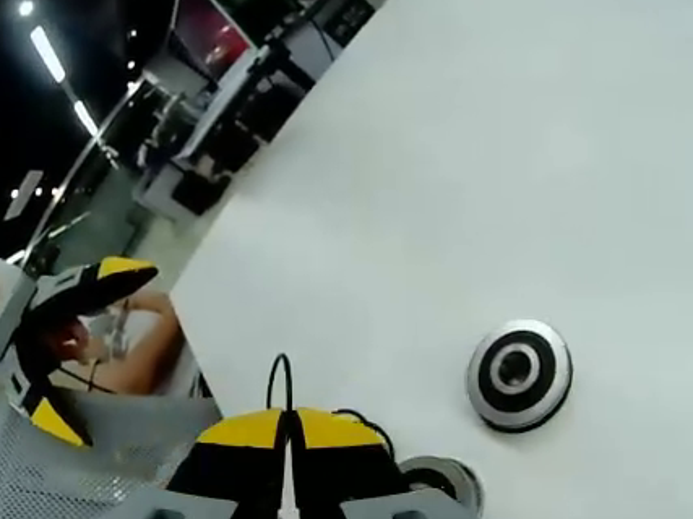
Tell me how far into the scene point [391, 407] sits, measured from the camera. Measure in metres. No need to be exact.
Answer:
0.16 metres.
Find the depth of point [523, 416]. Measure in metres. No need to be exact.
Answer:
0.10 metres.
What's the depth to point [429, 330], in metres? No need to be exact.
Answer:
0.17 metres.
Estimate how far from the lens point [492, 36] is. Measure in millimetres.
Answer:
270 millimetres.
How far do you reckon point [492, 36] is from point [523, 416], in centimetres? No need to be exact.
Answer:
33 centimetres.
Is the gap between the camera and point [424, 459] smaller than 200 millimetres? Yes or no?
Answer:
Yes.
